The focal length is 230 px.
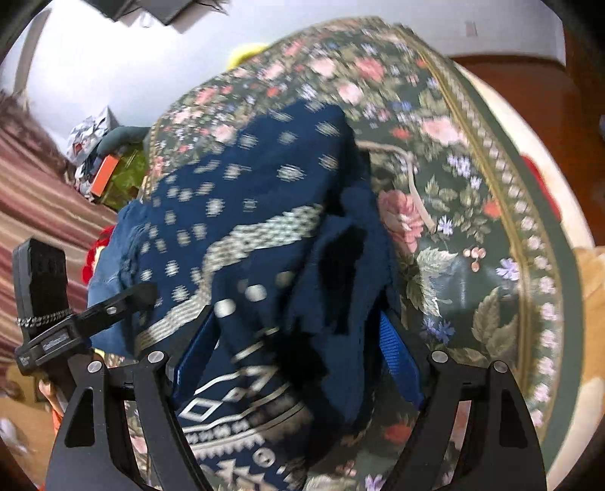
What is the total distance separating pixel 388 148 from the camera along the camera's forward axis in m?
0.19

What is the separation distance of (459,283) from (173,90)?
160.2 centimetres

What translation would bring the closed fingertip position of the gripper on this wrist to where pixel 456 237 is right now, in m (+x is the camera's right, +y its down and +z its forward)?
(0.120, -0.046, 0.015)

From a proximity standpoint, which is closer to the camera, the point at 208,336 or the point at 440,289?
the point at 208,336

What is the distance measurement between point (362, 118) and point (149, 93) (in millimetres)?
1517

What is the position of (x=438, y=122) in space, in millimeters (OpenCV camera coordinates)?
(166, -148, 201)

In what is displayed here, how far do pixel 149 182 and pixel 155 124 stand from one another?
0.609 ft

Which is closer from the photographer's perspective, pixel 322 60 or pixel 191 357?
pixel 191 357

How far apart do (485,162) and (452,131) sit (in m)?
0.06

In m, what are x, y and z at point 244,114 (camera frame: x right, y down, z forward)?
(-0.105, -0.281, 0.413)

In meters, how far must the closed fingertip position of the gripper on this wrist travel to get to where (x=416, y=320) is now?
0.09

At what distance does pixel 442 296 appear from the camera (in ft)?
0.45

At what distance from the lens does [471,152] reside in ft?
0.56

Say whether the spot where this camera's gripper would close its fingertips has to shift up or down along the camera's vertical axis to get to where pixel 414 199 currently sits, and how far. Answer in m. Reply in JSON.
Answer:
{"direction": "up", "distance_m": 0.079}

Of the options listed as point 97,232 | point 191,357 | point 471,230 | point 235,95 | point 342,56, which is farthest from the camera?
point 97,232

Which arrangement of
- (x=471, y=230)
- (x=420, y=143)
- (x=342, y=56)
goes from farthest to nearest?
(x=342, y=56)
(x=420, y=143)
(x=471, y=230)

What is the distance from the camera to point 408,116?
8.65 inches

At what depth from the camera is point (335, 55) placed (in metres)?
0.28

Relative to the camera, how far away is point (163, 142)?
0.47 meters

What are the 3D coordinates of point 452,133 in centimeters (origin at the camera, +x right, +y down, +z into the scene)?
(17.2, -12.8, 18.9)

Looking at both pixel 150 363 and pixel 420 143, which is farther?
pixel 420 143

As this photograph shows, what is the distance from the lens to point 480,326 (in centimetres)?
11.6

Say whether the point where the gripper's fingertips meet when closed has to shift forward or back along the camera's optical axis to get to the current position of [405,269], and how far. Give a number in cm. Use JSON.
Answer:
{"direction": "forward", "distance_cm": 2.9}

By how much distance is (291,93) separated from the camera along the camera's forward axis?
310 mm

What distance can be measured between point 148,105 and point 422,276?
1.72m

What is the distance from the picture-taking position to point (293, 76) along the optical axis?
1.054 feet
